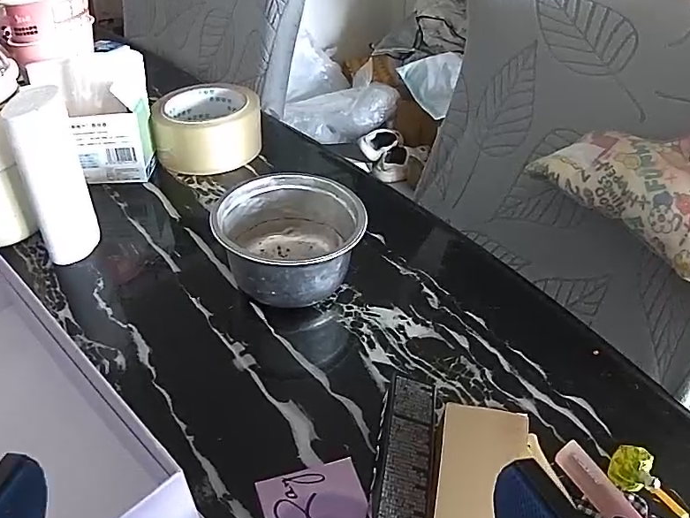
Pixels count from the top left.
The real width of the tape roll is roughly 9.9 cm.
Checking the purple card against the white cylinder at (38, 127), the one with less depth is the purple card.
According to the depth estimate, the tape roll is 45.4 cm from the camera.
